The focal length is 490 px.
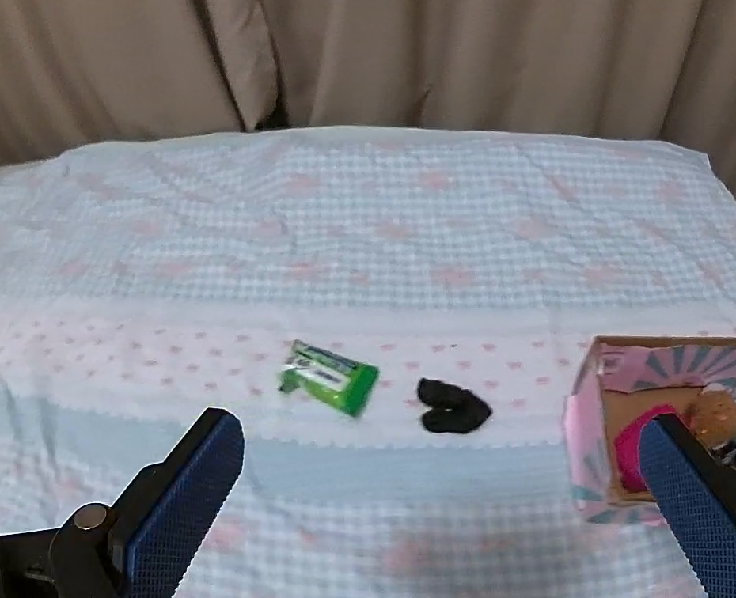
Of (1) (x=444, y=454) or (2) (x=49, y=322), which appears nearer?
(1) (x=444, y=454)

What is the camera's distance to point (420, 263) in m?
0.662

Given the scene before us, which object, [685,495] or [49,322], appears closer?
[685,495]

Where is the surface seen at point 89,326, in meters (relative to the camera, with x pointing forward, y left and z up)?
(0.637, 0.414, -0.041)

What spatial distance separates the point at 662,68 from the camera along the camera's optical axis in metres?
0.726

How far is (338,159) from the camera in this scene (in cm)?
76.8

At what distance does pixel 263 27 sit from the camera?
763 mm

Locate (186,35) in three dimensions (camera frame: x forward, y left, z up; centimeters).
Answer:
(74.1, 34.2, 46.2)

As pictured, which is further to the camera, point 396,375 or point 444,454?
point 396,375

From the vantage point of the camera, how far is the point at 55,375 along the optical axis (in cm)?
58.6

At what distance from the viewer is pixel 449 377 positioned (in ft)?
1.818

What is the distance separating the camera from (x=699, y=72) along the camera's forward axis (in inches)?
28.88

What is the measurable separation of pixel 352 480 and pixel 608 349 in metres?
0.300

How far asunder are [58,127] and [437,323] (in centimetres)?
97.4

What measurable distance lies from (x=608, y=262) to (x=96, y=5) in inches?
39.19

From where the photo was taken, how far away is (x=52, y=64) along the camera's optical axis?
0.796 m

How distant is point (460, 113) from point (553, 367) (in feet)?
1.865

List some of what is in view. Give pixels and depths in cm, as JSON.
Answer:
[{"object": "bed", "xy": [362, 236], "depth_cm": 69.7}]
